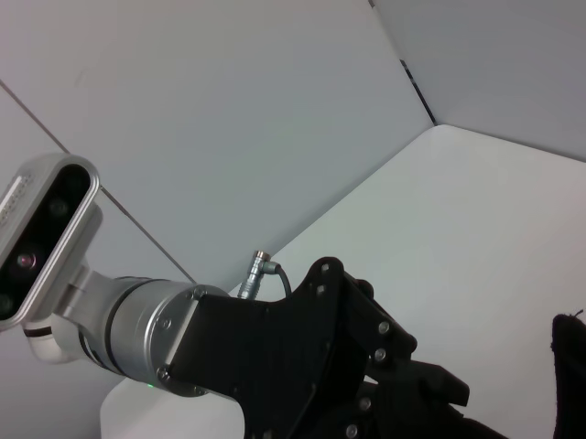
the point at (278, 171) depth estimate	72.8 cm.
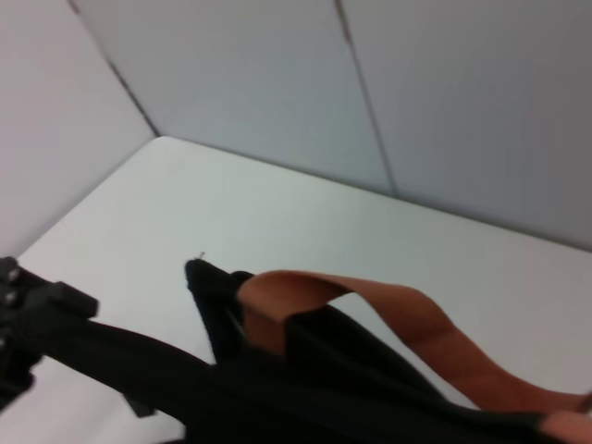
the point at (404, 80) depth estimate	40.7 cm.
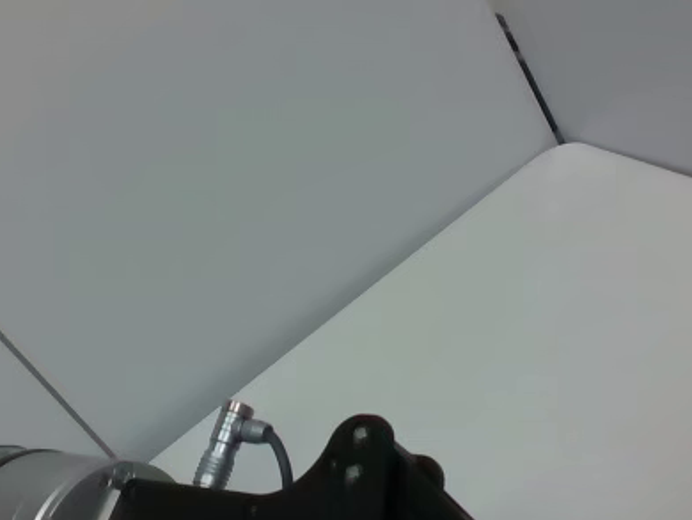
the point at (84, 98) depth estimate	66.5 cm.
